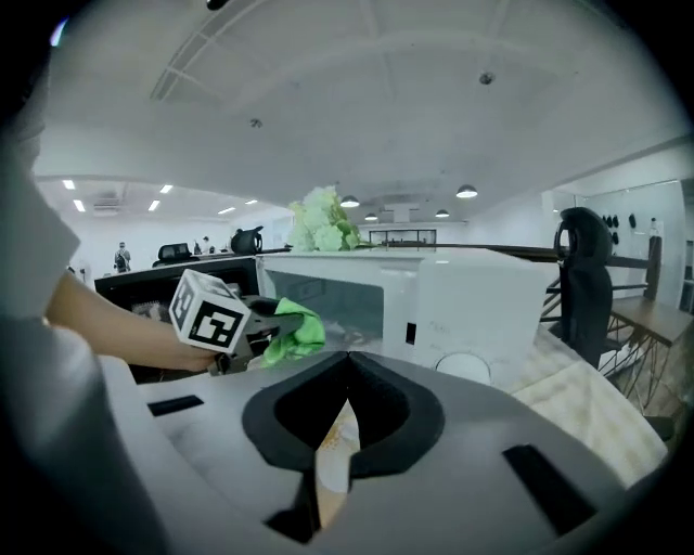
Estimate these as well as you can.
How far are the spot at (259, 271) and the spot at (420, 139) from each other? [feet]
14.9ft
Which of the spot at (258, 132) and the spot at (309, 156) is the camera farther from?
the spot at (309, 156)
Is the distance from the camera to the spot at (259, 271) greater than the distance to the spot at (284, 280)?
nope
Let me know the depth of the spot at (420, 139). [feet]
9.9ft
What is the Euclidean distance between the spot at (284, 280) and the spot at (258, 132)? [feet]
12.2ft
